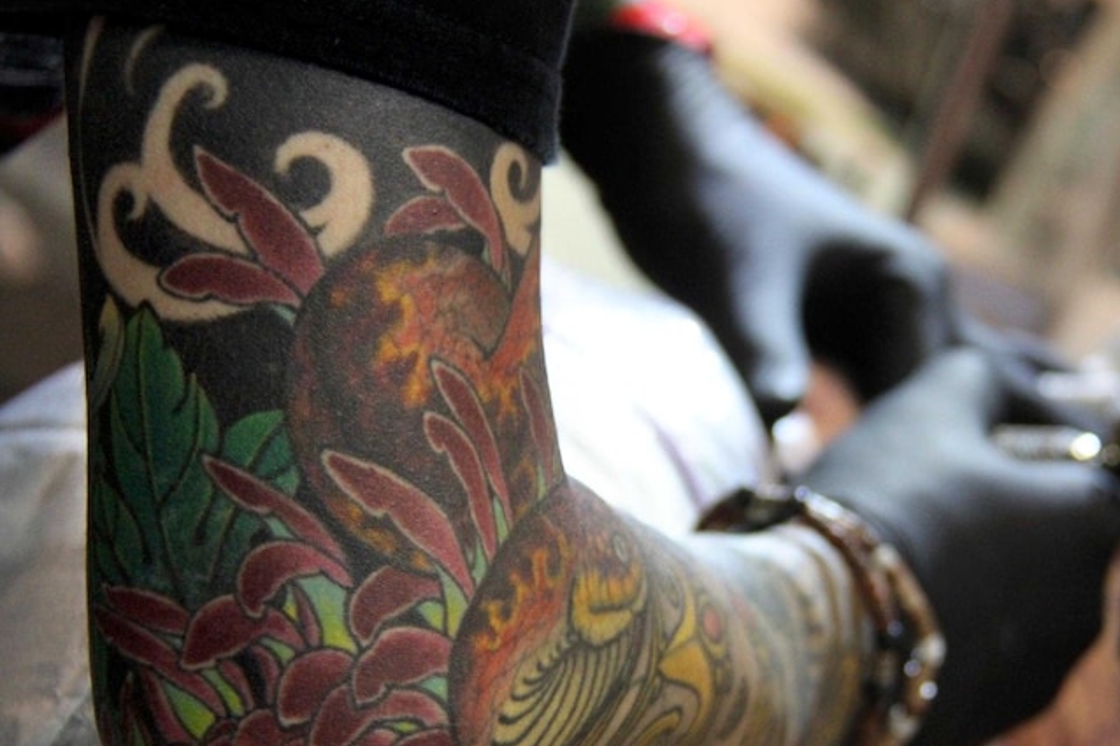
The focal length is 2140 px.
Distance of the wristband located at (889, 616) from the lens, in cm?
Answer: 52.4 centimetres
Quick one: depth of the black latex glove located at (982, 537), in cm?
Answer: 56.9 centimetres
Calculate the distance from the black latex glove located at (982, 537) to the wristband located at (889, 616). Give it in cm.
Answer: 5.5 centimetres
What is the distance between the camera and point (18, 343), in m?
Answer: 0.510 metres
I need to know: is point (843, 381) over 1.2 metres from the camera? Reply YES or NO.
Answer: NO
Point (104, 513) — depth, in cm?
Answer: 38.4 centimetres
